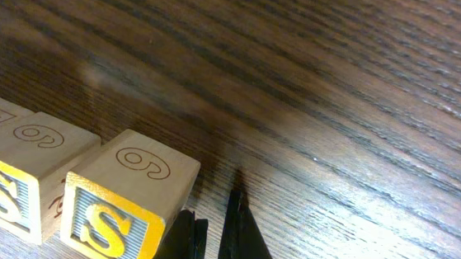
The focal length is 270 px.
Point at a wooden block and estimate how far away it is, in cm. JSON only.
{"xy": [129, 186], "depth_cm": 7.4}
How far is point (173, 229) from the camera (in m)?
0.070
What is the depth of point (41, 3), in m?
0.091
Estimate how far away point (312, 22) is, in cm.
6.9
